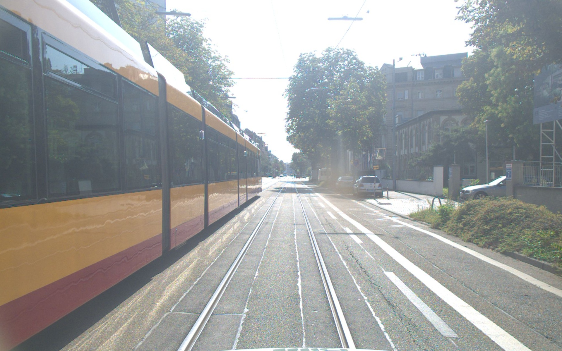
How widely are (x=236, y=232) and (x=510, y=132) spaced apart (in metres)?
28.6

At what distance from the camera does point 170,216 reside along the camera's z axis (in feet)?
24.3

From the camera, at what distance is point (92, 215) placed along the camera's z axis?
14.8 ft

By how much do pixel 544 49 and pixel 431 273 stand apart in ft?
15.8

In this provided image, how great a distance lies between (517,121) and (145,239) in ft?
97.1

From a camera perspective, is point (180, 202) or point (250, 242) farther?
point (250, 242)

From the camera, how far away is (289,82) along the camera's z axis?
56922 mm

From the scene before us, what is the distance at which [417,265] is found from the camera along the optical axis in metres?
8.09

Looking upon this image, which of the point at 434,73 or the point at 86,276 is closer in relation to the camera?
the point at 86,276

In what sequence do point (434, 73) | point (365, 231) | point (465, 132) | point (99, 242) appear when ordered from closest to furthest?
point (99, 242), point (365, 231), point (465, 132), point (434, 73)

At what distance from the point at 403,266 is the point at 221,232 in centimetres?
537

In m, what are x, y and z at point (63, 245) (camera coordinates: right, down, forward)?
(-1.85, 0.58, 3.94)

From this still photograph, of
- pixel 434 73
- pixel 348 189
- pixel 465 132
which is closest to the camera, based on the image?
pixel 348 189

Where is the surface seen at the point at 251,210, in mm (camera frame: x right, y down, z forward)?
(-1376, 1448, 18866)

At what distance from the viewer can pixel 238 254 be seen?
29.3 feet

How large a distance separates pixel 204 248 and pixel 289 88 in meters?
48.5

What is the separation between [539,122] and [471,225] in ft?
29.9

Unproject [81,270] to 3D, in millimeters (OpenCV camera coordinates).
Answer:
(-1823, 832, 4225)

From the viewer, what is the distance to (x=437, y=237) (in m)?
12.0

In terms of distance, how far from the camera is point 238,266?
799 centimetres

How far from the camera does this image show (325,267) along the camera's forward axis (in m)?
7.91

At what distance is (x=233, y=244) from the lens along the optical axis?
9916mm

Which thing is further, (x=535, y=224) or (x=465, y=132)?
(x=465, y=132)
